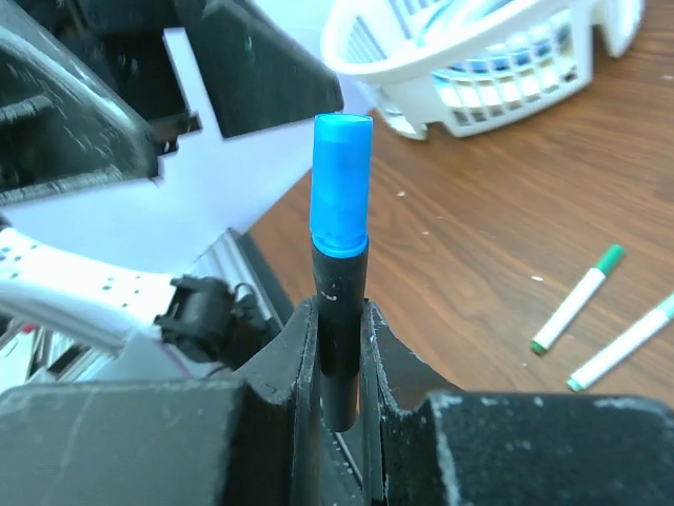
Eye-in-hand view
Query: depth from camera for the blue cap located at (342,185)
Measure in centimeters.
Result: 10.4 centimetres
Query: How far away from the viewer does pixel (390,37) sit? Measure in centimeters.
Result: 71.4 centimetres
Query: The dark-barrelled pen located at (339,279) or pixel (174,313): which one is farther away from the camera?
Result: pixel (174,313)
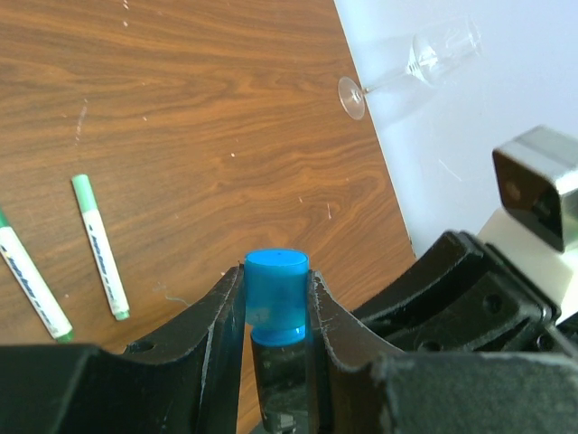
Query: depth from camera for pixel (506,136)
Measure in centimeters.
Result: 60.6 centimetres
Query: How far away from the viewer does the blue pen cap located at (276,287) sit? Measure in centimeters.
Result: 13.7 centimetres
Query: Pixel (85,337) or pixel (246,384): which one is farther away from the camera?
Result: pixel (246,384)
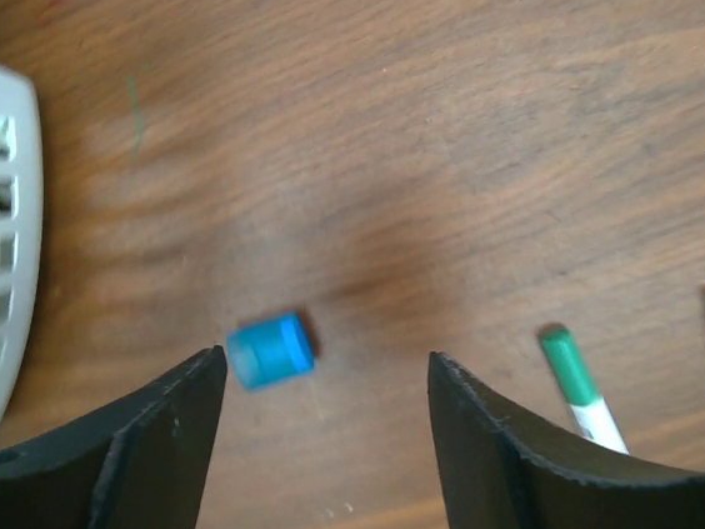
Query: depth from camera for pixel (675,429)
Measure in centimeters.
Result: 19.8 centimetres
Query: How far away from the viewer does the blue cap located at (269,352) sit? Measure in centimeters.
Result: 19.7 centimetres
